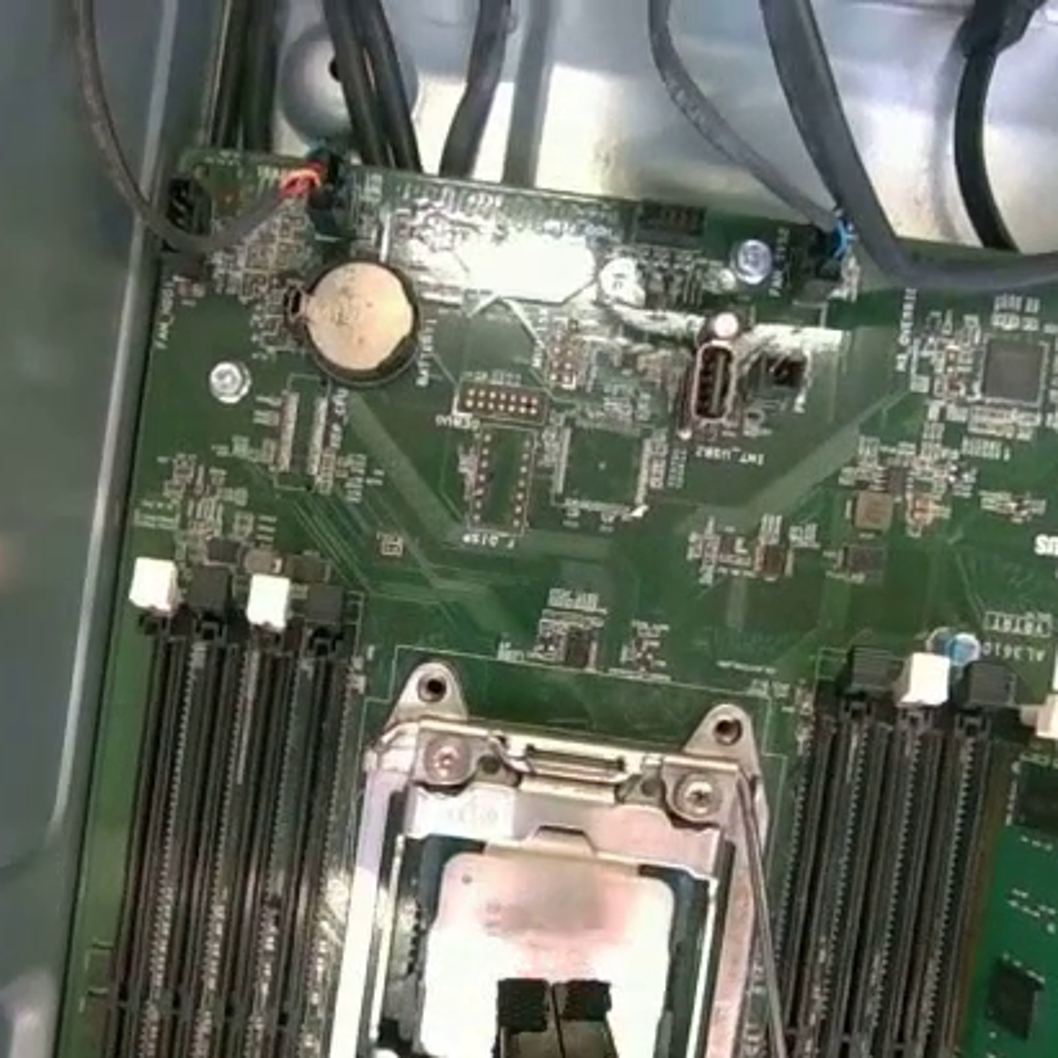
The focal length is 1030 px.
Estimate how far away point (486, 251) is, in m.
0.19
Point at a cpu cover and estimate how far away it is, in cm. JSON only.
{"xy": [566, 778], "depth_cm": 18.8}
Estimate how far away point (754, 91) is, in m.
0.20
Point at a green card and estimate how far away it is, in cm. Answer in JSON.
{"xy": [1043, 904], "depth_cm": 17.1}
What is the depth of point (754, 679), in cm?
19.3
